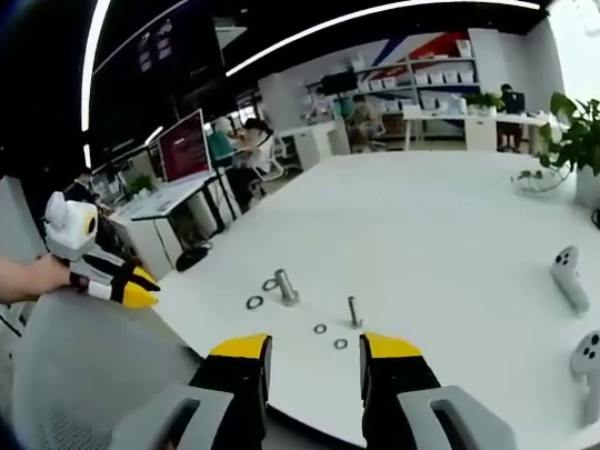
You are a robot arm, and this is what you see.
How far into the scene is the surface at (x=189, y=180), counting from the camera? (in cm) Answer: approximately 85.4 cm
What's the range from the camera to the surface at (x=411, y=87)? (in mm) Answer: approximately 4194 mm
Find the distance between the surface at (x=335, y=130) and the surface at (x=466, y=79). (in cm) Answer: approximately 321.1 cm
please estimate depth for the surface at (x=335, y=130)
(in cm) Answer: approximately 399.5 cm
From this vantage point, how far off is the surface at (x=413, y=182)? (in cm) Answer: approximately 71.3 cm
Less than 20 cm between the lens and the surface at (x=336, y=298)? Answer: nope
